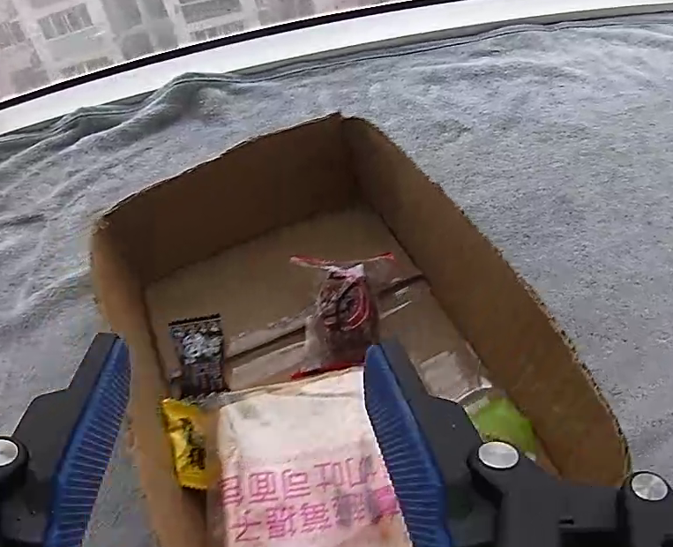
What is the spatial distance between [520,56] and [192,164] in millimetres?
299

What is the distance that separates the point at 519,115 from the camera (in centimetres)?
39.1

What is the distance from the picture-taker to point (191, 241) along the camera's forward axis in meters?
0.321

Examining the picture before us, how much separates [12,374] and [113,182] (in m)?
0.174

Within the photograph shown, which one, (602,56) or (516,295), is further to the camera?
(602,56)

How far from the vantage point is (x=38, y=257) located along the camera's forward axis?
0.355 m

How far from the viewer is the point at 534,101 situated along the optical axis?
399mm

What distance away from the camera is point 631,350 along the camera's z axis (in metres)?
0.265

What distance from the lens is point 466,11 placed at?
466mm

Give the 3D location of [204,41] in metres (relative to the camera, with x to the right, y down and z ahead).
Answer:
(-0.120, -0.216, 0.465)

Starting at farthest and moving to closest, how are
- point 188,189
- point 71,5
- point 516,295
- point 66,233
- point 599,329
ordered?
point 71,5 → point 66,233 → point 188,189 → point 599,329 → point 516,295

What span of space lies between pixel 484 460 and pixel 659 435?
222 millimetres

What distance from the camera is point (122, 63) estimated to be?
0.462 m

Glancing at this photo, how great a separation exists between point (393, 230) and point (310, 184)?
2.33 inches

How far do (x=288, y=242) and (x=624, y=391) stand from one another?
0.707ft

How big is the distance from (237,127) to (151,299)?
17.2 cm

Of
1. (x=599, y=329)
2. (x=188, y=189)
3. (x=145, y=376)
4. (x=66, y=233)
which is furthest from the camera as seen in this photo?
(x=66, y=233)

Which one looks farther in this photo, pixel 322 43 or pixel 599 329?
pixel 322 43

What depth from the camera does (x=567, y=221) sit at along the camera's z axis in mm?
324

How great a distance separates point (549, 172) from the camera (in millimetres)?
350

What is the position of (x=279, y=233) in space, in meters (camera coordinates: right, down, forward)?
(-0.036, -0.025, 0.339)

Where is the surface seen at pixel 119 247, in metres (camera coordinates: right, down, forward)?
(-0.124, -0.014, 0.296)

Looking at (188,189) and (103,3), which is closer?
(188,189)
